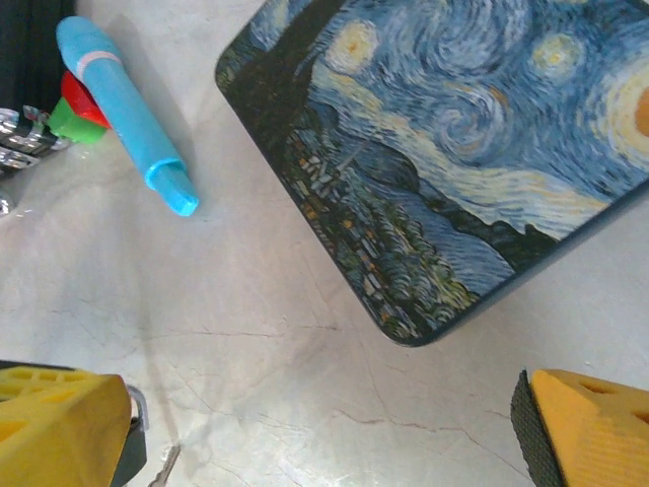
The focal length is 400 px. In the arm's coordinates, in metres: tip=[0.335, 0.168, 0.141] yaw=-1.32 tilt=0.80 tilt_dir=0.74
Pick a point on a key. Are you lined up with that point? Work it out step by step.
Key: pixel (174, 450)
Where the gripper would land, going straight down: (435, 361)
Error right in the image ≈ -0.183 m
Error up in the image ≈ -0.064 m
Image right, in the arm's axes = (cos(yaw), sin(yaw)) = (cos(-1.32), sin(-1.32)) = (0.248, -0.969)
Image up, in the arm's axes = (-sin(yaw), cos(yaw)) = (0.969, 0.248)
Move = error right × image right + error up × image up = -0.183 × (0.248, -0.969) + (-0.064) × (0.969, 0.248) = (-0.107, 0.161) m
Goal = tip + move = (0.335, 0.168) + (-0.107, 0.161) = (0.228, 0.329) m
Distance to move = √((-0.107)² + 0.161²) = 0.193 m
Lined up (within 0.02 m)? 0.193 ≥ 0.02, so no
